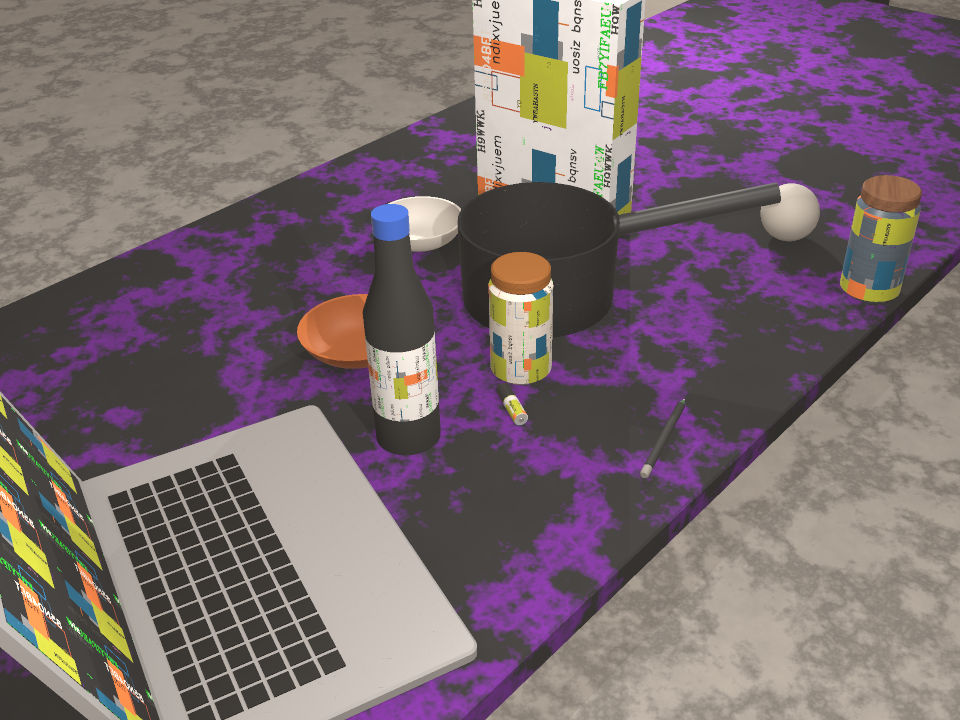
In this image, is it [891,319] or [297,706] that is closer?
[297,706]

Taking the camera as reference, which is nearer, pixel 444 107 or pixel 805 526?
pixel 805 526

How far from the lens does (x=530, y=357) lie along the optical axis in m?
1.006

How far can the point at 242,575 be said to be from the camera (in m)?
0.823

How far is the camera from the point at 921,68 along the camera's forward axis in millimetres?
1662

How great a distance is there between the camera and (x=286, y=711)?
724mm

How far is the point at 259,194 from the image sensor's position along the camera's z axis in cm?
137.1

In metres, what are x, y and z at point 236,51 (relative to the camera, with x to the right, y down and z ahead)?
(-0.878, -1.112, 3.794)

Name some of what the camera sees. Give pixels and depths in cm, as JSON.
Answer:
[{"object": "laptop", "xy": [216, 580], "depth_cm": 82.0}, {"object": "jar", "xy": [521, 318], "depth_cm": 97.8}]

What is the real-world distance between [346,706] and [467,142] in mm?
936

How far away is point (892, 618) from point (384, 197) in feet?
3.408

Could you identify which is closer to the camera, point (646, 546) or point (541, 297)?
point (646, 546)

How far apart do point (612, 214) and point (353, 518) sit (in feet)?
1.483

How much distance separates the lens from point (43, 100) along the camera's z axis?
11.381ft

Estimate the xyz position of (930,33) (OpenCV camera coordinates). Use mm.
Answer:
(765, -554, 1786)

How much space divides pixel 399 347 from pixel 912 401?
1.535 metres

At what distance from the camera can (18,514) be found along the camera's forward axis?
68.8 centimetres

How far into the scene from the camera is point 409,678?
2.438 feet
